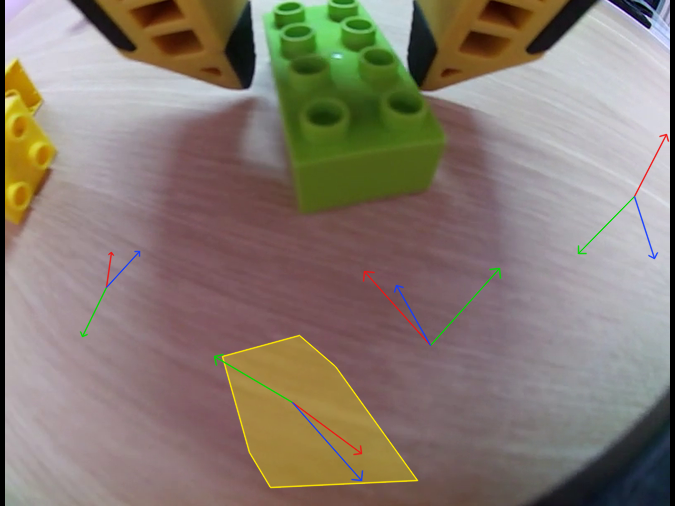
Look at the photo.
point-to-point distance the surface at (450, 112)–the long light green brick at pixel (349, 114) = 43 mm
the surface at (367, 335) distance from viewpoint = 68 mm
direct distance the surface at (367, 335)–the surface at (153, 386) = 47 mm
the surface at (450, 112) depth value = 94 mm
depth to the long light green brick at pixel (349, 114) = 67 mm
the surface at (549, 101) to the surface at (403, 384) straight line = 109 mm
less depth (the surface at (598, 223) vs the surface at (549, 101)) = the surface at (598, 223)
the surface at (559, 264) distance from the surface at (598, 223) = 24 mm
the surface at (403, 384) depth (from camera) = 64 mm
